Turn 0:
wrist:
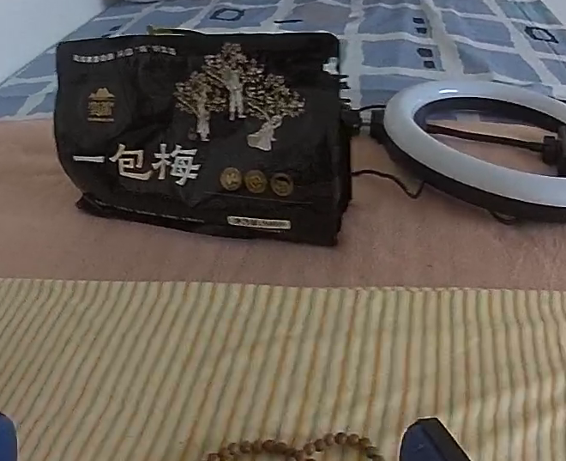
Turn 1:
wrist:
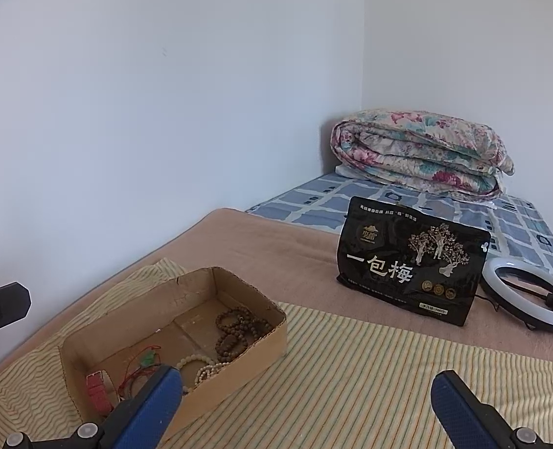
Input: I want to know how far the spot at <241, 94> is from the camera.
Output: 78.8 centimetres
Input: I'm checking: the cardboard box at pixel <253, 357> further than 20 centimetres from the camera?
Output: Yes
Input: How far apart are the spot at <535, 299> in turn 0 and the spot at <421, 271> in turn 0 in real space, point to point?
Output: 8.7 centimetres
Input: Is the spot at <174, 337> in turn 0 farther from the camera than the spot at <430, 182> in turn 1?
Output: No
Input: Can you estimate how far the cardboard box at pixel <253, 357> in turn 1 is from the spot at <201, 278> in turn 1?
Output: 17.3 centimetres
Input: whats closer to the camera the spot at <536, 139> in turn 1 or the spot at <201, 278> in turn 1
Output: The spot at <201, 278> in turn 1
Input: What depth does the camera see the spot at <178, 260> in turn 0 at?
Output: 39.1 centimetres
